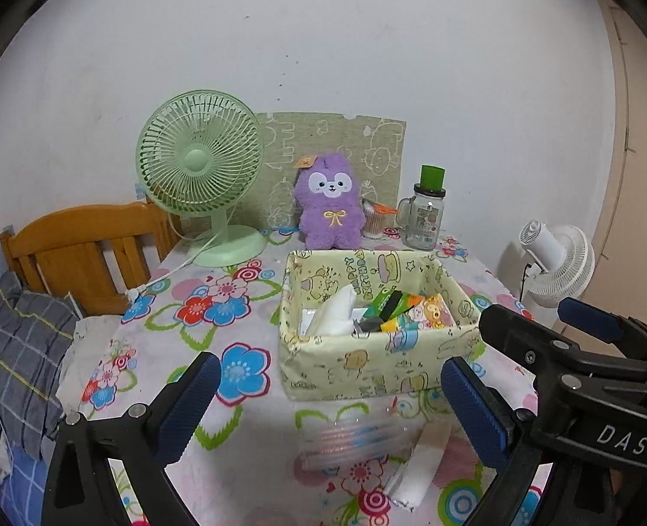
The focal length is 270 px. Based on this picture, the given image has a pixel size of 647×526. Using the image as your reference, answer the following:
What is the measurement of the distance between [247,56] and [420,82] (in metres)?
0.406

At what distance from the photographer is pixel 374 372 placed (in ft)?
0.716

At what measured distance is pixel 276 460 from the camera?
0.616ft

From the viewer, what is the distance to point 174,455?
0.058m

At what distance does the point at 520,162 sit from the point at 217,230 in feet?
2.839

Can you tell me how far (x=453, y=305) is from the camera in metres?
0.271

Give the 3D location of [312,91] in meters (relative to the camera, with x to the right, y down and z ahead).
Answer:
(-0.025, -0.383, 0.504)

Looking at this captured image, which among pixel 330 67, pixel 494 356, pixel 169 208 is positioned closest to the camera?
pixel 494 356

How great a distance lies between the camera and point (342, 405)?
24.3cm

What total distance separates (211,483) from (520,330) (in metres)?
0.255

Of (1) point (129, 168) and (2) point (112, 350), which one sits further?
(1) point (129, 168)

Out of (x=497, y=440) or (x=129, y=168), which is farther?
(x=129, y=168)

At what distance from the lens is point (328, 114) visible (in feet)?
1.758

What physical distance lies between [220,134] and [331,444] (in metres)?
0.417

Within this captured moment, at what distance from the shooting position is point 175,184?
356 mm

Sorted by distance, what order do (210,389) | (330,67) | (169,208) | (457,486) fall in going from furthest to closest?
(330,67)
(169,208)
(457,486)
(210,389)

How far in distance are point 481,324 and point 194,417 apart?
0.128 metres

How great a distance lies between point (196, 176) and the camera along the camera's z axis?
0.357 m

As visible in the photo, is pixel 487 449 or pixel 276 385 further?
pixel 276 385

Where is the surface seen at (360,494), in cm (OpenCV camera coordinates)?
(3.0, 19.4, 16.0)

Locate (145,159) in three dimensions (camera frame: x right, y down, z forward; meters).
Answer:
(-0.283, -0.169, 0.330)

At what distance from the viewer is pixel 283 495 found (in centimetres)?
15.7

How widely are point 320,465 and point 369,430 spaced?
5.9 cm
